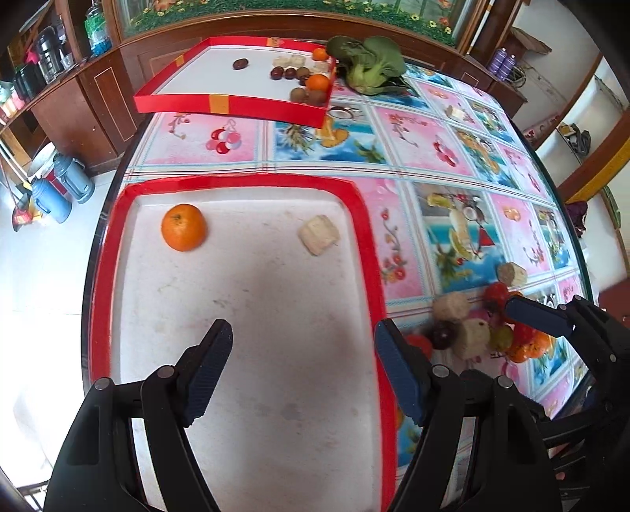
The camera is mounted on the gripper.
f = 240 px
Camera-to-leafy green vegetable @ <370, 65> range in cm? 26.0
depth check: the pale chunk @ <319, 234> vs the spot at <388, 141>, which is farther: spot at <388, 141>
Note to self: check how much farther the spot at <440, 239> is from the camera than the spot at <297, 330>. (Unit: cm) 5.1
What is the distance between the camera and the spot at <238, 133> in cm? 24.5
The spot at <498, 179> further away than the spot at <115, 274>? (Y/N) Y
